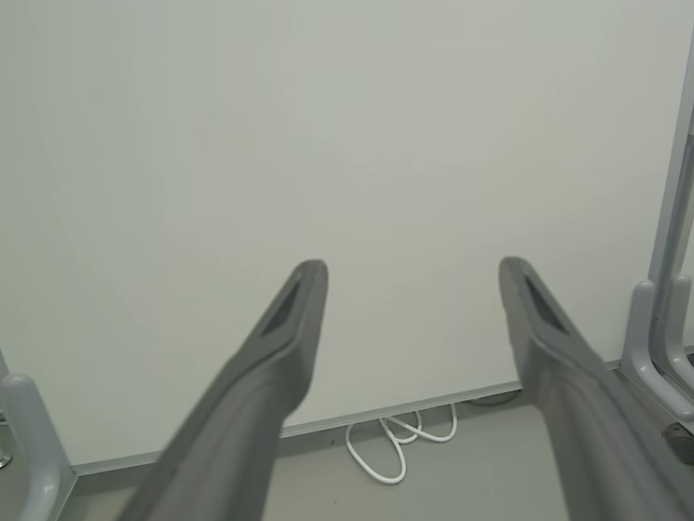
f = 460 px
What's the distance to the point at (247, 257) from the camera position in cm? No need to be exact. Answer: about 63 centimetres
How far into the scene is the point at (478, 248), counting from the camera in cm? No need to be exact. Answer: about 66 centimetres
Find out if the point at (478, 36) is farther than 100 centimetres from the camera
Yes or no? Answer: no
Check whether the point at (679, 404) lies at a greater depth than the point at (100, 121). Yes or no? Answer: yes
